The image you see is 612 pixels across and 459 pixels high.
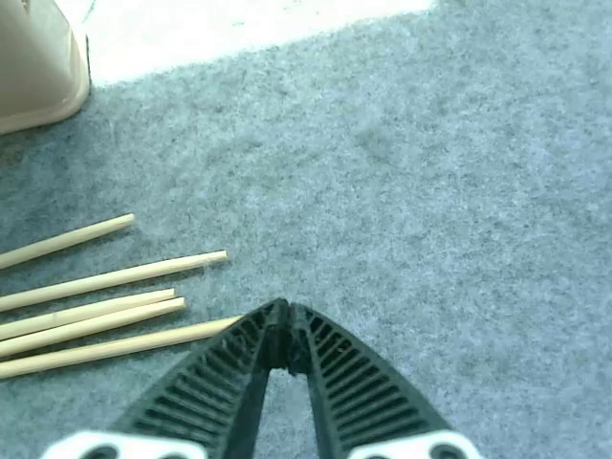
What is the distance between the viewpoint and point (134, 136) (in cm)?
20.6

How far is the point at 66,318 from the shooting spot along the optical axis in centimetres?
16.5

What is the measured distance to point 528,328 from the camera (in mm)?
161

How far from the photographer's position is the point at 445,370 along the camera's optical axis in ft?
0.51

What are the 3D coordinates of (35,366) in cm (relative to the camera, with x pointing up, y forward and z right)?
(-5.0, 15.8, -10.3)

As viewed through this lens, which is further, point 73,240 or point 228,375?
point 73,240

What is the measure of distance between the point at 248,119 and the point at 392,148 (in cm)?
7.0

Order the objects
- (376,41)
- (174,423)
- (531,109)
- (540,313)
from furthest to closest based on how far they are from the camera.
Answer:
(376,41) > (531,109) > (540,313) > (174,423)

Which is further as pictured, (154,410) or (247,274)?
(247,274)

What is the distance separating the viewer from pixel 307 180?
0.19 metres

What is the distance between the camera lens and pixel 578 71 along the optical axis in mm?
211

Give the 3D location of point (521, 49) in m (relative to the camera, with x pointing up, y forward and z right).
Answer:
(0.091, 0.218, 0.103)

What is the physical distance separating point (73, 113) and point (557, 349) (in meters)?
0.24

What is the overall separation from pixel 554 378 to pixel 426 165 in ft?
0.32

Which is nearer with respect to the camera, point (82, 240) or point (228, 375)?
point (228, 375)

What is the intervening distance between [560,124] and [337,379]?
0.17 meters

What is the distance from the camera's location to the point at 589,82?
20.8 cm

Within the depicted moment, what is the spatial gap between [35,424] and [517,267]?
0.621ft

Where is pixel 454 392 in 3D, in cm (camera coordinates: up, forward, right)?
(-5.8, 15.3, 4.9)

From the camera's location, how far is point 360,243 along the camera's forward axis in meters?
0.18

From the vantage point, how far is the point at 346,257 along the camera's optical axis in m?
0.18

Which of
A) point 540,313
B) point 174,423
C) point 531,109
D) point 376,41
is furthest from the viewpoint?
point 376,41

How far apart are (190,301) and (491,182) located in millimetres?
136
